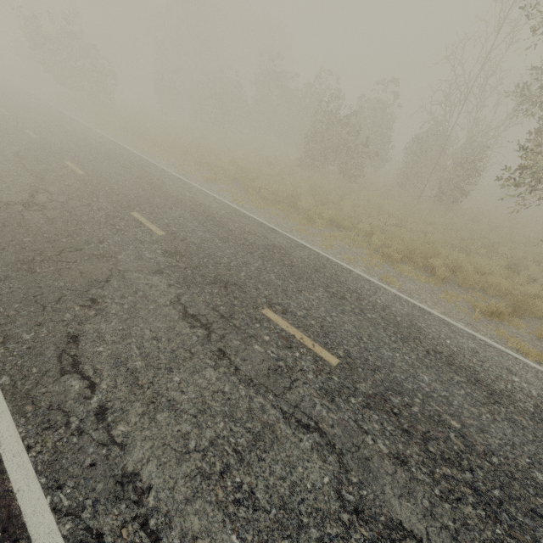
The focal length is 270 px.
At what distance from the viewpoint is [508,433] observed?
402 cm

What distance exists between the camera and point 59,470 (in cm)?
266

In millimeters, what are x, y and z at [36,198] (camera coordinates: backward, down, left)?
(-7113, -1923, 6169)

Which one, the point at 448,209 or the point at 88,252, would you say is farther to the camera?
the point at 448,209

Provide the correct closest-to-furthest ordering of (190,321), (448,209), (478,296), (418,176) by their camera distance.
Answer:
1. (190,321)
2. (478,296)
3. (448,209)
4. (418,176)

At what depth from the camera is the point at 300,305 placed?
220 inches

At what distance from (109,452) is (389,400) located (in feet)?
12.0

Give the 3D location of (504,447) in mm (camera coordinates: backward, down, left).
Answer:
(-3793, 2460, -3254)

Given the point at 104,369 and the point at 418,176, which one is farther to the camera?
the point at 418,176

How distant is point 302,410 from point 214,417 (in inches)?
45.6

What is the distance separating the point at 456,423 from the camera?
3.95 meters

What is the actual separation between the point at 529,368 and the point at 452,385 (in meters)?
2.46

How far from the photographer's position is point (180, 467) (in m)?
2.86

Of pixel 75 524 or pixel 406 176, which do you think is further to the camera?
pixel 406 176

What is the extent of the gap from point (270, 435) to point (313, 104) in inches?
1104

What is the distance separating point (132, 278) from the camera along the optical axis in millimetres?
5180

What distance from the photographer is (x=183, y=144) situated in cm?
1628

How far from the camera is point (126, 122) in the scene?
20422 millimetres

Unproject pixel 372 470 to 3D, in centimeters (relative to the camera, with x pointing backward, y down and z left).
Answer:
(-318, 233, -118)

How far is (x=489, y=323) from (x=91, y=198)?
448 inches

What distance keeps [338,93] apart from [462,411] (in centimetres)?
2637

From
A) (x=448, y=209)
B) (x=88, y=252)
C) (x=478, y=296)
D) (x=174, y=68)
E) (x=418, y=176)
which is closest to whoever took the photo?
(x=88, y=252)

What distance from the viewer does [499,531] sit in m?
2.92
